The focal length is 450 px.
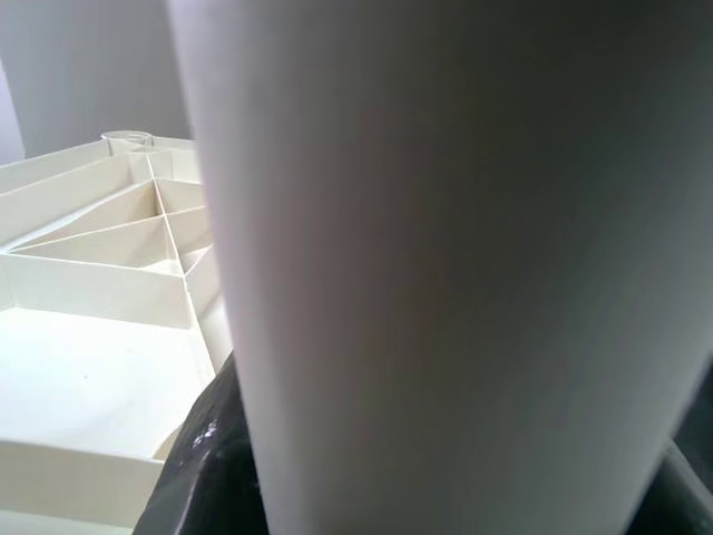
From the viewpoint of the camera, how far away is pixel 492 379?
53 millimetres

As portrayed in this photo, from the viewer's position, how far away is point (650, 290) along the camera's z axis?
0.05 m

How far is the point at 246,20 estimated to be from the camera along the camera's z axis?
0.04 metres

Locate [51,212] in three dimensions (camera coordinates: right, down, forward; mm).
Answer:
(-256, -42, 381)

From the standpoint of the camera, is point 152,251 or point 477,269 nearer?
point 477,269

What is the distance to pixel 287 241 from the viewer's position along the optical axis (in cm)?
5.0

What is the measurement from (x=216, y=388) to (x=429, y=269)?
0.128ft

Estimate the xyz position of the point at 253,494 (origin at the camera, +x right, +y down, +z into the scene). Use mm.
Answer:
(-14, 32, 63)

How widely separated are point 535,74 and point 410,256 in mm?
21

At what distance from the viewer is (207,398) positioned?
0.07 m

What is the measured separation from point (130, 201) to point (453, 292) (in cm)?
41.5

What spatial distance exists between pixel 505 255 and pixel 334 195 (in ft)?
0.06

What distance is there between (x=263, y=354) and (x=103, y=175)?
1.538 feet

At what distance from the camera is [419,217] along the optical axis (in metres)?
0.05

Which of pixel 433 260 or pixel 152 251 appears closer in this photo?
pixel 433 260

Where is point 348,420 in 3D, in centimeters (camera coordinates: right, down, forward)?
(-0.1, 2.0, 5.7)

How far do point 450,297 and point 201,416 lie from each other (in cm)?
4.0

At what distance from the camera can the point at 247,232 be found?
5.3cm

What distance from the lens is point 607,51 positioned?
4.0 centimetres

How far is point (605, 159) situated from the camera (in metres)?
0.04
